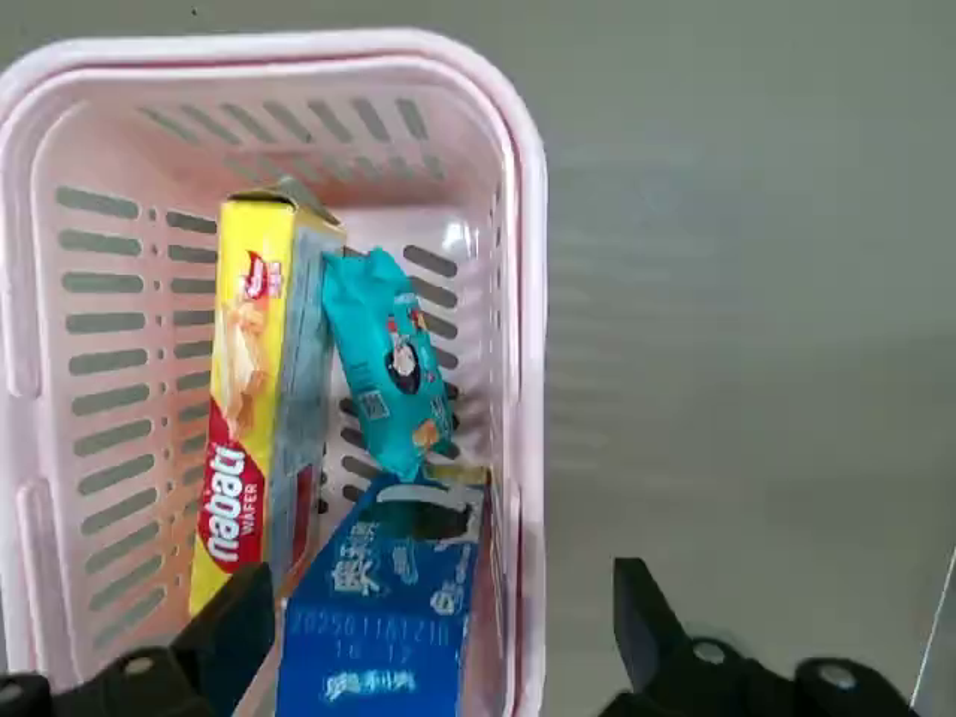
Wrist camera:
The blue packet seen at (369, 302) to the basket seen at (127, 135), how far? Give it in cm.
12
open gripper how much for the blue packet seen at (369, 302)? Give it in cm.
5
how long is the thing, the blue packet seen at (369, 302)
Give it in cm.
12
